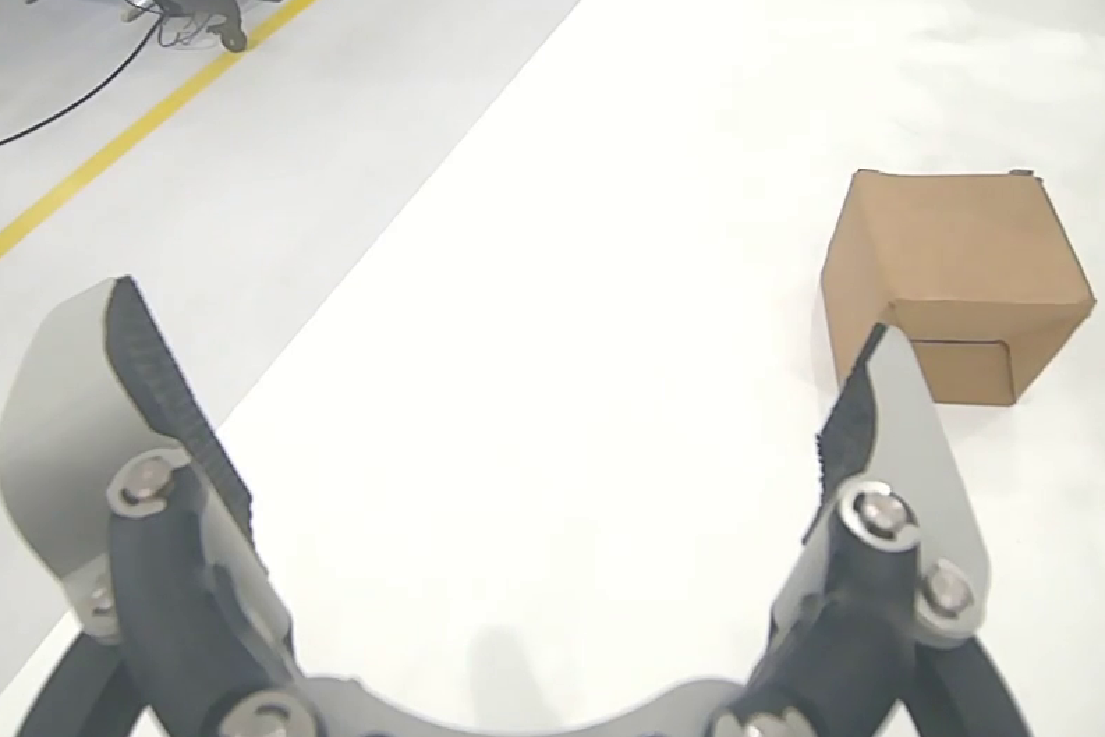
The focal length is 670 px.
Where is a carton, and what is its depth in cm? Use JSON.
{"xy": [952, 282], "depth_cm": 27.9}
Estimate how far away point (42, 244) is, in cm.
152.6
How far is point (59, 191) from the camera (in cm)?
165.6
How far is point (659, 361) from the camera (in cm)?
36.5
